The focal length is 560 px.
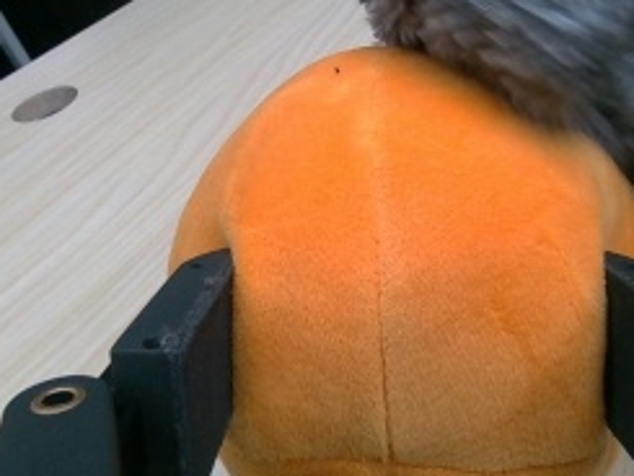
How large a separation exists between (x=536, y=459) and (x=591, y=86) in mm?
61

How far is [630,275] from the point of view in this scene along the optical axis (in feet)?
0.261

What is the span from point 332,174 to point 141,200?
9.91 inches

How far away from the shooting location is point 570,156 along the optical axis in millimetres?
90

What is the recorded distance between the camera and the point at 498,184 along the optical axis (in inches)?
3.25

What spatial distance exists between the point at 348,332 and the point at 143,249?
22.5 cm

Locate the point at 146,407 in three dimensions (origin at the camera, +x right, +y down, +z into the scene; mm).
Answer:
(-20, 20, 68)

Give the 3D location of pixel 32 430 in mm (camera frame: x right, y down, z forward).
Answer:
(-30, 20, 61)

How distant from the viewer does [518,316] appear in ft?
0.256

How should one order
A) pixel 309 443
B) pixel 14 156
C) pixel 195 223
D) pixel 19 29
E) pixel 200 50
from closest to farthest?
pixel 309 443, pixel 195 223, pixel 14 156, pixel 200 50, pixel 19 29

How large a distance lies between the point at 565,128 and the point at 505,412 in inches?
1.91

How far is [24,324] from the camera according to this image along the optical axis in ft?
0.874

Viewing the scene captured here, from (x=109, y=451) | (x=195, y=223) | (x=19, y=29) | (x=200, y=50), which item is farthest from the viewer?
(x=19, y=29)

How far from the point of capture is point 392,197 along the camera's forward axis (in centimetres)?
8.1

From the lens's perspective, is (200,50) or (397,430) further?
(200,50)

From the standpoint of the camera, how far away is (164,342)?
68 mm

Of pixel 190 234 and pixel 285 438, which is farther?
pixel 190 234

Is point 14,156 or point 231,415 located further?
point 14,156

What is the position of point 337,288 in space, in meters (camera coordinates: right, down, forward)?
(0.003, 0.007, 0.080)

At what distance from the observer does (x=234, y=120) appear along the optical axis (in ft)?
1.170

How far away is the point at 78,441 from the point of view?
6.0cm
